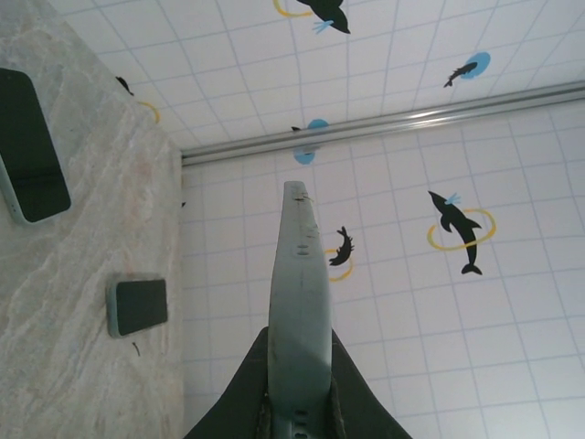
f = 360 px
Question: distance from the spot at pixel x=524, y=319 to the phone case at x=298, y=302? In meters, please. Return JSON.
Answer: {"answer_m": 0.751}

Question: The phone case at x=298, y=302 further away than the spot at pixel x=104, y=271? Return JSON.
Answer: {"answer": false}

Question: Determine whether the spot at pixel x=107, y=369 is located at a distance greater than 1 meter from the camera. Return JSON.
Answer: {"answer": false}

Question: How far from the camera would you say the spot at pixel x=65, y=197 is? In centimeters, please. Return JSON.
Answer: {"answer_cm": 39.5}

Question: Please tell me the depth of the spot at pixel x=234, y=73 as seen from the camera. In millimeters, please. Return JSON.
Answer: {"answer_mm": 615}

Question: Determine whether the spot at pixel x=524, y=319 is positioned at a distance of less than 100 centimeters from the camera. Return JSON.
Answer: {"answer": true}

